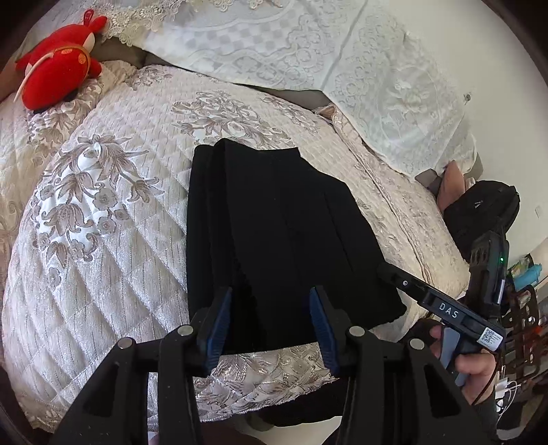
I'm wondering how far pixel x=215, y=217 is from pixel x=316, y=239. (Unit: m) roughly 0.097 meters
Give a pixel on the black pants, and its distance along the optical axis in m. x=274, y=232, 0.167 meters
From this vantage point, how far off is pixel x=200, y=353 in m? roughly 0.066 meters
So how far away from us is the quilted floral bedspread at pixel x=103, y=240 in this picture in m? roughly 0.118 meters
